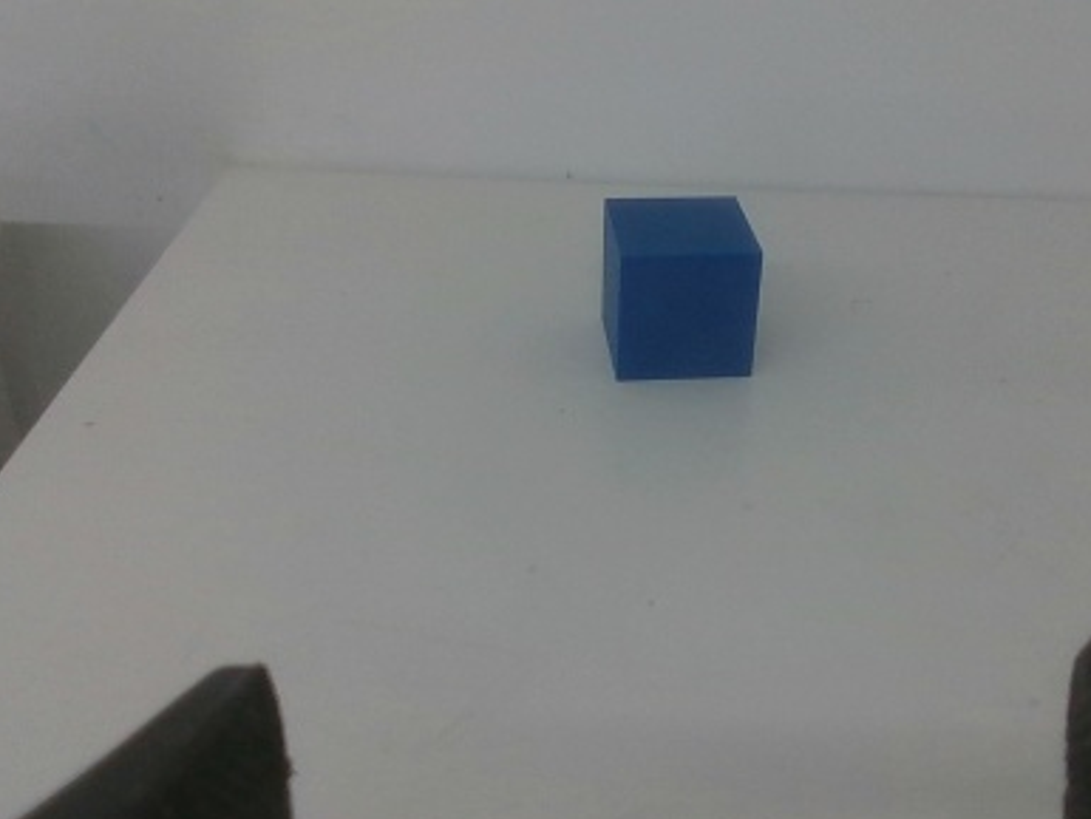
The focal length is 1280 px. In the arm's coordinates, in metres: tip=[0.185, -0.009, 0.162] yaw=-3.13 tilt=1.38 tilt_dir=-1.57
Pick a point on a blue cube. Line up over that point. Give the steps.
Blue cube: pixel (681, 247)
Spot straight below the gripper: below the picture
Gap right in the picture ≈ 0.014 m
Gap up in the picture ≈ 0.324 m
Picture right, in the arm's axes = (cos(yaw), sin(yaw)) = (cos(-3.13), sin(-3.13)) = (-1.000, -0.012)
Picture up, in the arm's axes = (-sin(yaw), cos(yaw)) = (0.012, -1.000)
Move = gap right × picture right + gap up × picture up = 0.014 × (-1.000, -0.012) + 0.324 × (0.012, -1.000) = (-0.010, -0.324) m
Goal = tip + move = (0.185, -0.009) + (-0.010, -0.324) = (0.175, -0.333) m
Distance to move = √((-0.010)² + (-0.324)²) = 0.324 m
Lined up to begin with (within 0.02 m)? 0.324 ≥ 0.02, so no
